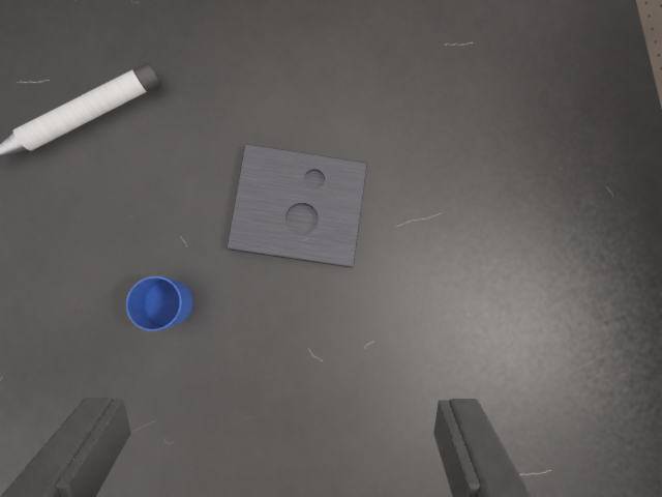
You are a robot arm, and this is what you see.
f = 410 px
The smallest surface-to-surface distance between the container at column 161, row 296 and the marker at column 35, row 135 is 123 millimetres.
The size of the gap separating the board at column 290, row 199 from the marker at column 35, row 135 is 75 millimetres.
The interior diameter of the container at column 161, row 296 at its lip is 31 millimetres.
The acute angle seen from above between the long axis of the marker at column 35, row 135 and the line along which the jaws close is 31°.
